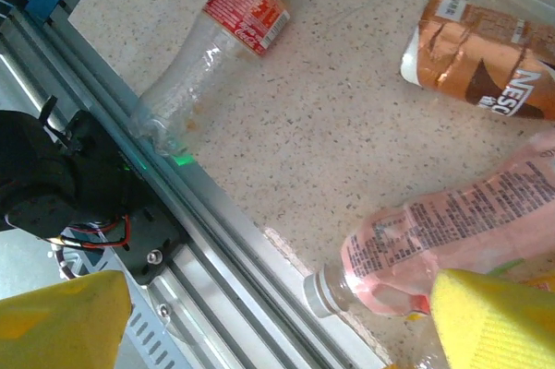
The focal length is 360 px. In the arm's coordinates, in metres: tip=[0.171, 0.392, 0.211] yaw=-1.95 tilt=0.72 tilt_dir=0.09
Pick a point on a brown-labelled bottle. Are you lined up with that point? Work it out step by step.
Brown-labelled bottle: pixel (485, 67)
Going straight down, the gripper lands at: (362, 246)
Offset right in the image: about 0.076 m
Offset up in the image: about 0.102 m
Image right, in the arm's axes = (cos(yaw), sin(yaw)) = (cos(-1.95), sin(-1.95)) = (-0.370, -0.929)
Image up, in the arm's axes = (-sin(yaw), cos(yaw)) = (0.929, -0.370)
Move = offset right * image right + offset up * image up = 0.076 * (-0.370, -0.929) + 0.102 * (0.929, -0.370) = (0.067, -0.108) m
Target = tip + move = (0.171, 0.392) + (0.067, -0.108) = (0.238, 0.284) m
Distance to move = sqrt(0.067^2 + (-0.108)^2) = 0.127 m
Lined up (within 0.02 m)? 0.127 >= 0.02, so no
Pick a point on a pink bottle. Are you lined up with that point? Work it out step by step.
Pink bottle: pixel (466, 220)
Going straight down, the gripper lands at: (362, 246)
Offset right in the image: about 0.057 m
Offset up in the image: about 0.015 m
Image right, in the arm's axes = (cos(yaw), sin(yaw)) = (cos(-1.95), sin(-1.95)) = (-0.370, -0.929)
Image up, in the arm's axes = (-sin(yaw), cos(yaw)) = (0.929, -0.370)
Move = offset right * image right + offset up * image up = 0.057 * (-0.370, -0.929) + 0.015 * (0.929, -0.370) = (-0.007, -0.059) m
Target = tip + move = (0.171, 0.392) + (-0.007, -0.059) = (0.164, 0.333) m
Distance to move = sqrt((-0.007)^2 + (-0.059)^2) = 0.059 m
Lined up (within 0.02 m)? 0.059 >= 0.02, so no
